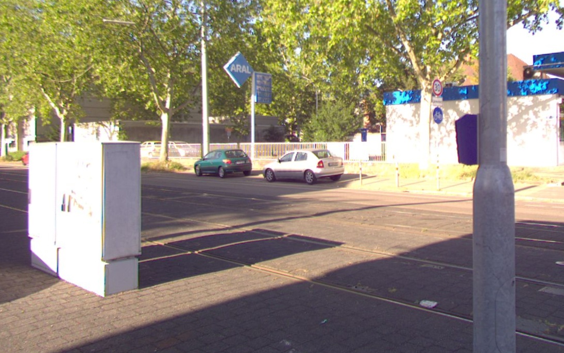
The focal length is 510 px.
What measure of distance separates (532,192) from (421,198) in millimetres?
3807

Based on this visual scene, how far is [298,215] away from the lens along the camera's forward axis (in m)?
10.3

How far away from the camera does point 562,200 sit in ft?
44.7

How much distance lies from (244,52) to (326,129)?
759cm

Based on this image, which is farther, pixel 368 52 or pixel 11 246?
pixel 368 52

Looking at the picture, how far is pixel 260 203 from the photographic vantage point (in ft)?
41.5

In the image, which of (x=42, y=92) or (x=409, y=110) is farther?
(x=42, y=92)

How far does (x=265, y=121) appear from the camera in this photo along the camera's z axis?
58.5 meters

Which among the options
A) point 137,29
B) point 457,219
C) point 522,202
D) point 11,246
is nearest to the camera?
point 11,246

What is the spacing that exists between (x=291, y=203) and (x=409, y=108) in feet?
54.2

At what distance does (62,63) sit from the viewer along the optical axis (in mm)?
39420

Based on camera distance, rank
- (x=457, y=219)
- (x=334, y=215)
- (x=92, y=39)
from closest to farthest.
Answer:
(x=457, y=219) < (x=334, y=215) < (x=92, y=39)

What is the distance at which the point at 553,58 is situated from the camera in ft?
68.1

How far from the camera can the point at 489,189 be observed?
1640cm

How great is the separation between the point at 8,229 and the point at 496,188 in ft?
45.4

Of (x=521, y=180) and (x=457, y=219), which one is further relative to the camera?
(x=521, y=180)

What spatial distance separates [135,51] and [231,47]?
27.0ft

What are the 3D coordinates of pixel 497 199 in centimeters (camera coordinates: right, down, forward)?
(646, 69, 1478)

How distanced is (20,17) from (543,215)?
4684cm

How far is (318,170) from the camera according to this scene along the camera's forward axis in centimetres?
2103

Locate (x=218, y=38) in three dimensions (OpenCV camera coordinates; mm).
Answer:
(-3964, -8521, 32958)

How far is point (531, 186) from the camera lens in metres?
16.6

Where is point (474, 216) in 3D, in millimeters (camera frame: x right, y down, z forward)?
(3609, 746, 9294)
